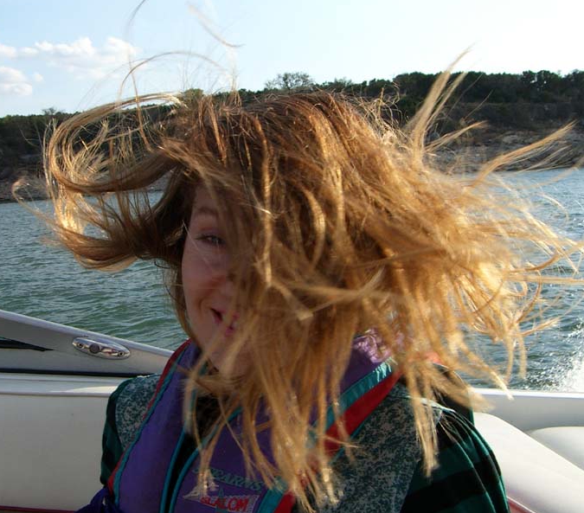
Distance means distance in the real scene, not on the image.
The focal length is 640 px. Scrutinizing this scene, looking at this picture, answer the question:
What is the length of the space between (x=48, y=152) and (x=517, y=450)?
109 centimetres

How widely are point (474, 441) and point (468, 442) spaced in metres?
0.01

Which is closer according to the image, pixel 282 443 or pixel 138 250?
pixel 282 443

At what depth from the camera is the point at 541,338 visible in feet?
10.1

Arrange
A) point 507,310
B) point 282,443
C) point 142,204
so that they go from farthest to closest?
point 142,204 → point 507,310 → point 282,443

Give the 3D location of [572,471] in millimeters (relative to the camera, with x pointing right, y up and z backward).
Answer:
(528, -406, -1192)

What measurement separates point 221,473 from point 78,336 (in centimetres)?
106

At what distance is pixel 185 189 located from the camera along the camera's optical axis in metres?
1.09

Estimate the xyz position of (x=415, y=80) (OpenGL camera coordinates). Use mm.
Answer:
(596, 850, -3102)

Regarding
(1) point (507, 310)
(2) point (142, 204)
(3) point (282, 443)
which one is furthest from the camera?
(2) point (142, 204)

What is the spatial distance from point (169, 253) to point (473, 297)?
0.63m

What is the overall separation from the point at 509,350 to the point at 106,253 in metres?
0.79

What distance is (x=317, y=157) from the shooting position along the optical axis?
81 cm

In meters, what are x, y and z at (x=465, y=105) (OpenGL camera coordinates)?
(0.63, 0.54, -2.32)

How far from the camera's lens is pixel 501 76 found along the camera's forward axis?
781cm

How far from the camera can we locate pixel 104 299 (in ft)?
10.8

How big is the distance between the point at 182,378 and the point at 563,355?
2.26 metres

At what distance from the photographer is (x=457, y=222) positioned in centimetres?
80

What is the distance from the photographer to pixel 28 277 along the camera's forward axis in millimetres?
3735

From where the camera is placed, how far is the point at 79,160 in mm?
1286

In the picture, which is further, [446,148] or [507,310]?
[446,148]

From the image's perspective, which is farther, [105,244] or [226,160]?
[105,244]

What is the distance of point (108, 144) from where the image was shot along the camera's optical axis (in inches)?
51.7
